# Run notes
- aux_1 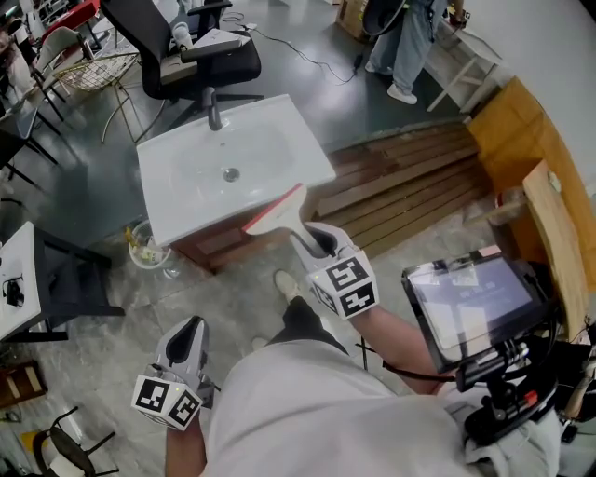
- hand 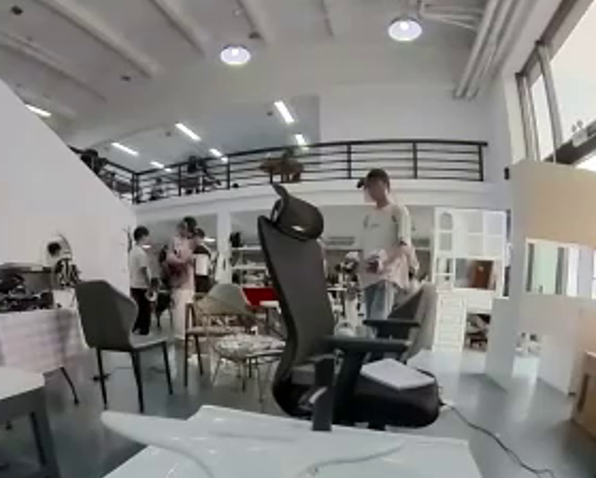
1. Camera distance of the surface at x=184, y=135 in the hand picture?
6.92 metres
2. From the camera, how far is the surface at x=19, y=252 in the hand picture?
3.06 metres
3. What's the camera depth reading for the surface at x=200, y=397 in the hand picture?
1.94 metres
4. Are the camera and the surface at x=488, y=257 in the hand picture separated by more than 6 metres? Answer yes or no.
no
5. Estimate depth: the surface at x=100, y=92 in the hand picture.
6.55 metres
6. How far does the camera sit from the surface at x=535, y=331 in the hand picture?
2.44 metres
